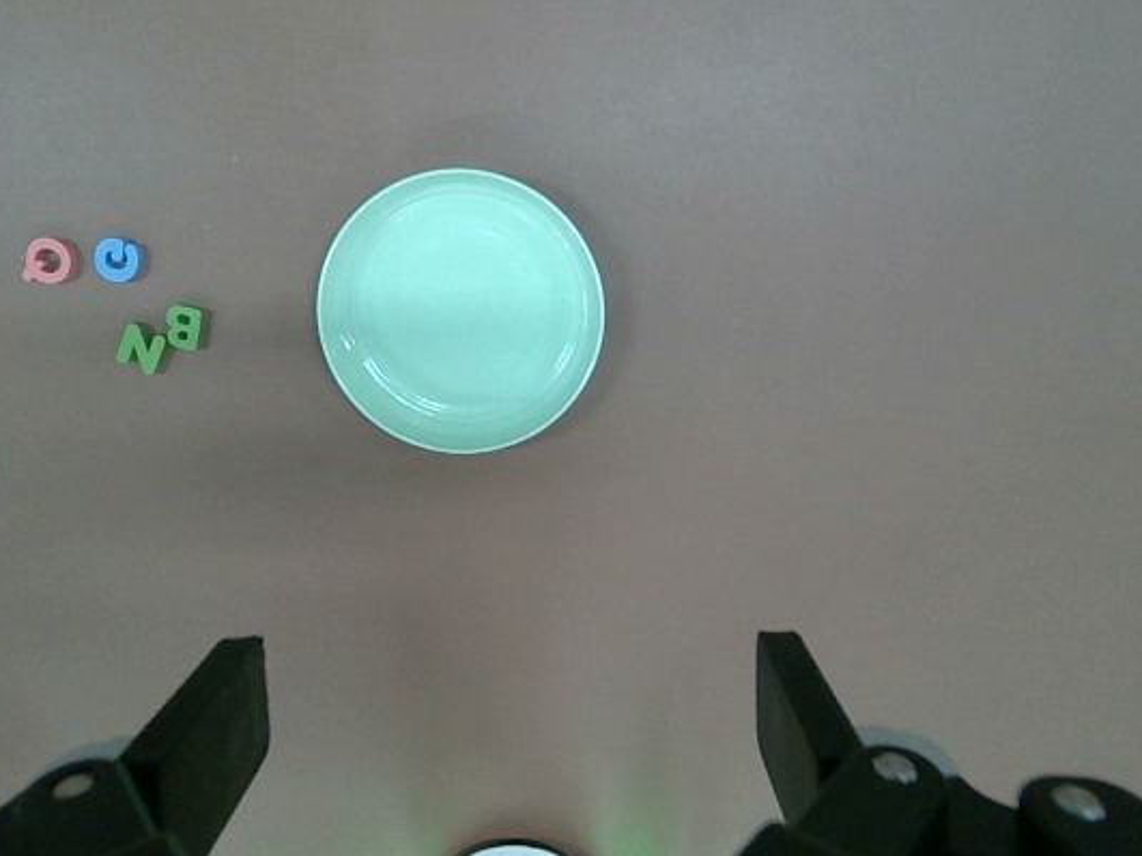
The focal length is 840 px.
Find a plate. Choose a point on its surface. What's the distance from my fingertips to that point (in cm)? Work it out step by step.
Where the fingertips would meet: pixel (511, 648), depth ≈ 16.4 cm
Plate: pixel (459, 289), depth ≈ 59.2 cm
Ahead = object depth - fingertip depth = 59.2 - 16.4 = 42.8 cm
Right of the fingertips ≈ -6.5 cm
Down from the fingertips ≈ -10.0 cm
Total distance = sqrt(ahead^2 + right^2 + down^2) = sqrt(42.8^2 + (-6.5)^2 + (-10.0)^2) = 44.4 cm
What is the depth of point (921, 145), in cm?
57.5
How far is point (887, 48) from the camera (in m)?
0.564
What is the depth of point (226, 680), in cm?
13.1
